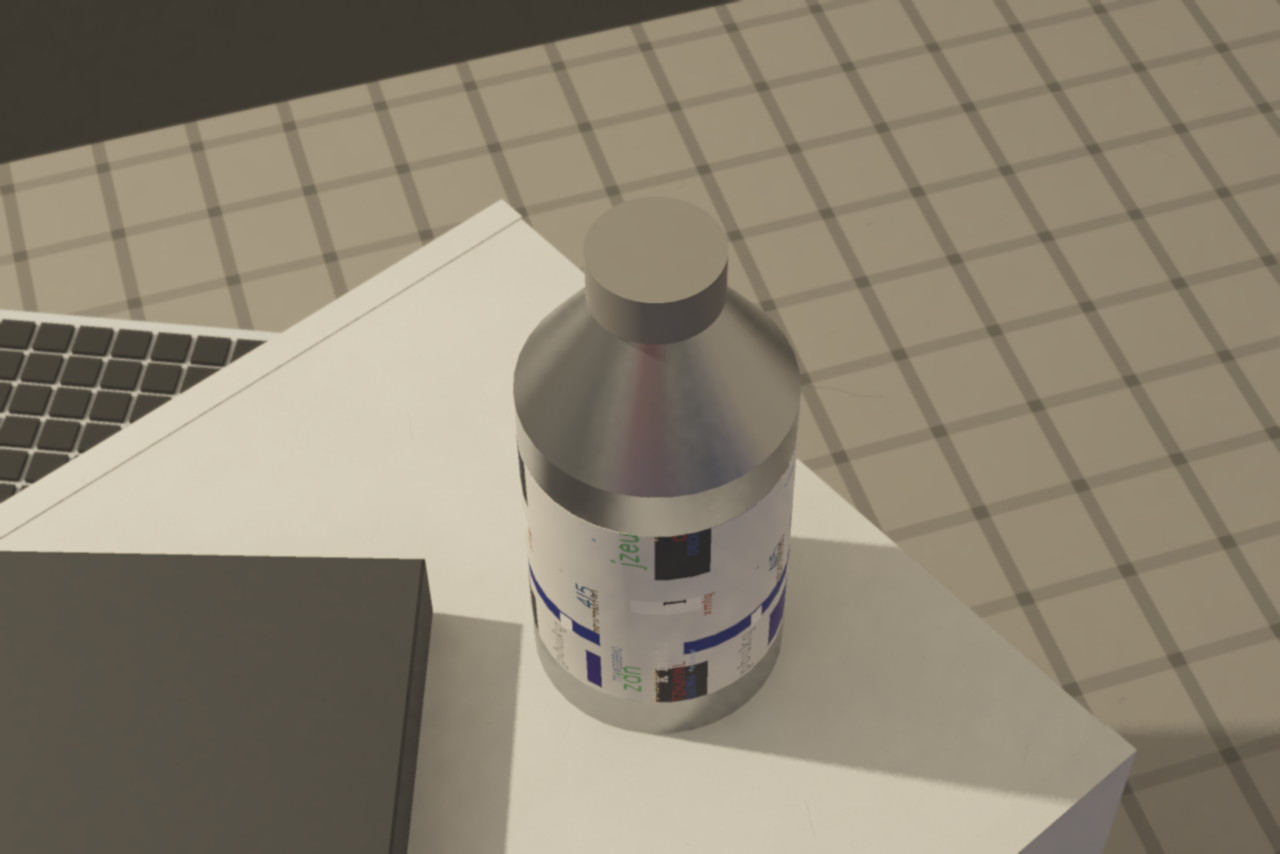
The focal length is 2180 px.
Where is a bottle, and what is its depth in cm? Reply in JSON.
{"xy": [657, 476], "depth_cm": 46.3}
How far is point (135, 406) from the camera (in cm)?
100.2
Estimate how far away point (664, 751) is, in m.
0.539
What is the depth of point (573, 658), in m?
0.529
